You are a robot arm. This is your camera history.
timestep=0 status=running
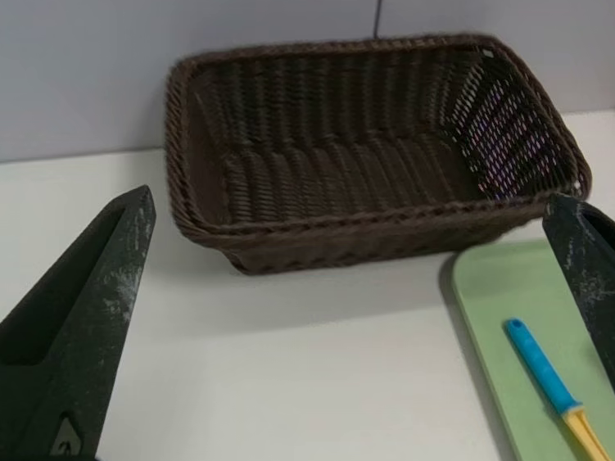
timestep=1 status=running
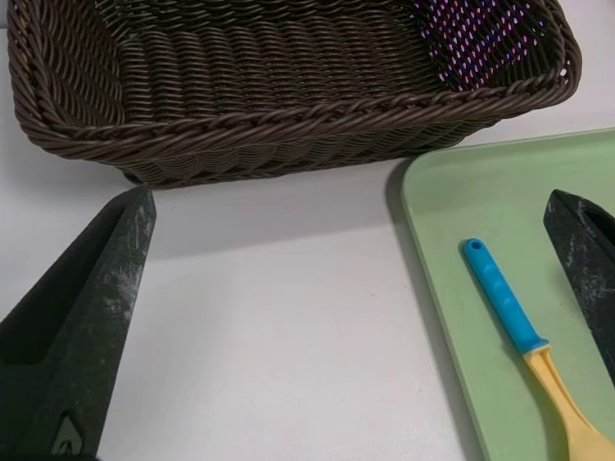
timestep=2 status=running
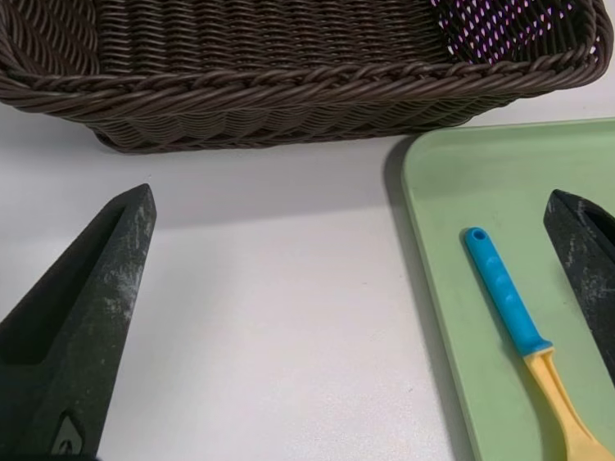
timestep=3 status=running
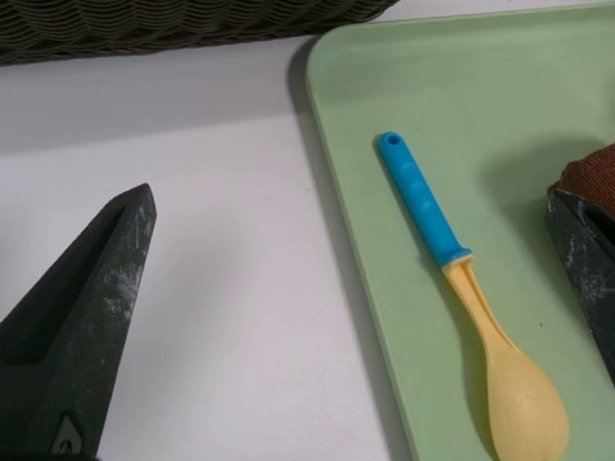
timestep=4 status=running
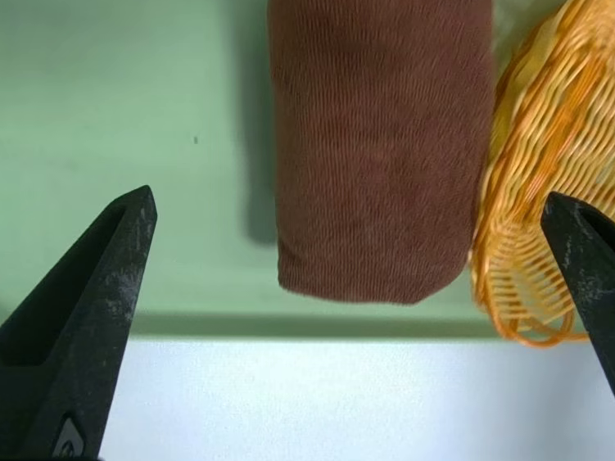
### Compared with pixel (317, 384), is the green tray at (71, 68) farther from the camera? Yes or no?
No

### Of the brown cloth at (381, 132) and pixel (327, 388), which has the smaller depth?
The brown cloth at (381, 132)

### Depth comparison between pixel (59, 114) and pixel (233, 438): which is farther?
Pixel (233, 438)

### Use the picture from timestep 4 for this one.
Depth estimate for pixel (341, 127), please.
17.6 centimeters

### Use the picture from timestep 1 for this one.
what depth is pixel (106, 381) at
9.2 centimeters

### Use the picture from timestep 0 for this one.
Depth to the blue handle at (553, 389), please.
36.9 centimeters

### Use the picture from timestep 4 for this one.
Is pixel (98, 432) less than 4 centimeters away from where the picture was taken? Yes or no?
No

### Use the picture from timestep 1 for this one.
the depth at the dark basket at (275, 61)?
39.2 centimeters

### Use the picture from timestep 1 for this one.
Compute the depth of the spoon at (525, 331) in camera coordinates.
30.6 centimeters

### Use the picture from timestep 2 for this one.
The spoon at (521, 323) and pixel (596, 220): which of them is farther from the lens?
The spoon at (521, 323)

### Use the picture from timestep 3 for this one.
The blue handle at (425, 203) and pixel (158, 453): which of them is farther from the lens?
The blue handle at (425, 203)

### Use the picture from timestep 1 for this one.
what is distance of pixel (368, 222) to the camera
34.8 centimeters

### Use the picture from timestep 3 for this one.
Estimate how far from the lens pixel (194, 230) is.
25.4 centimeters

